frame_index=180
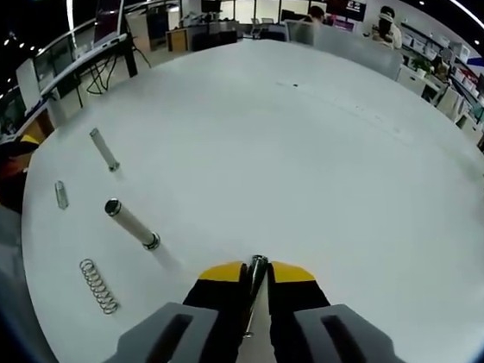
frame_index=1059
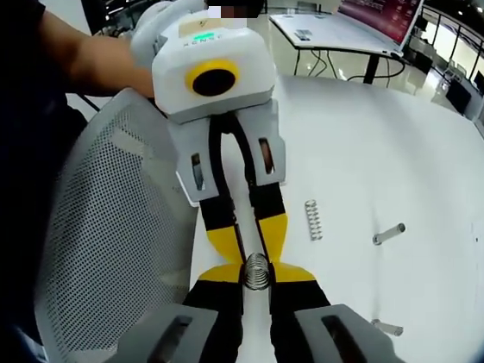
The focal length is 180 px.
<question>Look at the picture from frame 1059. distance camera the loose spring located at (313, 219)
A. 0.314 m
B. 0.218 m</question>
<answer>B.</answer>
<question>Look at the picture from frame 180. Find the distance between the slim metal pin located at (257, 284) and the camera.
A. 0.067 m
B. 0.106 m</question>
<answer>B.</answer>
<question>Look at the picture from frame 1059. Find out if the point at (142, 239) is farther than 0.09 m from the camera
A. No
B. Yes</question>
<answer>B.</answer>
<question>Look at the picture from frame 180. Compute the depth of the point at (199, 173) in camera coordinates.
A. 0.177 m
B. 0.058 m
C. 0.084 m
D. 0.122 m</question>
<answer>A.</answer>
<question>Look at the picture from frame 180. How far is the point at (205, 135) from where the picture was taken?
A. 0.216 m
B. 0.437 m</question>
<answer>A.</answer>
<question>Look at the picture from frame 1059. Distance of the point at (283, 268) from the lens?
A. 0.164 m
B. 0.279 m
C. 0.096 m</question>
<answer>C.</answer>
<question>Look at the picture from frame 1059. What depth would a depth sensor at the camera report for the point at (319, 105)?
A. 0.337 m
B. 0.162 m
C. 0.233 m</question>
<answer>A.</answer>
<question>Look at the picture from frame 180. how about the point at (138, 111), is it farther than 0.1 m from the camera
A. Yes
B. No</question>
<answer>A.</answer>
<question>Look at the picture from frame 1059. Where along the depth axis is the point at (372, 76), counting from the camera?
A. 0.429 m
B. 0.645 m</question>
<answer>A.</answer>
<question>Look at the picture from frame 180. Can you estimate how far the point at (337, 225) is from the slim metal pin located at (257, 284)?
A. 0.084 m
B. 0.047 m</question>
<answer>A.</answer>
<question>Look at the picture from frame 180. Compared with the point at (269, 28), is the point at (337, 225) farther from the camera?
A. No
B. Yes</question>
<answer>A.</answer>
